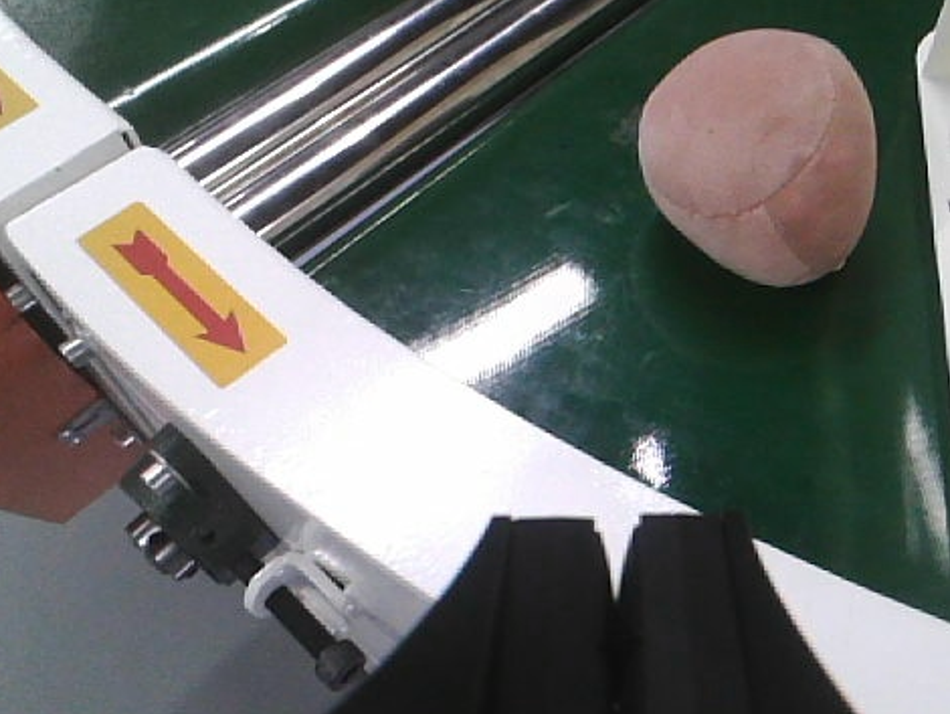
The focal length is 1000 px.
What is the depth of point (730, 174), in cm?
32.8
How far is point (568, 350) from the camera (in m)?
0.37
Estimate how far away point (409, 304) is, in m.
0.38
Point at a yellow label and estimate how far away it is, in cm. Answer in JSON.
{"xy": [209, 320], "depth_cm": 32.5}
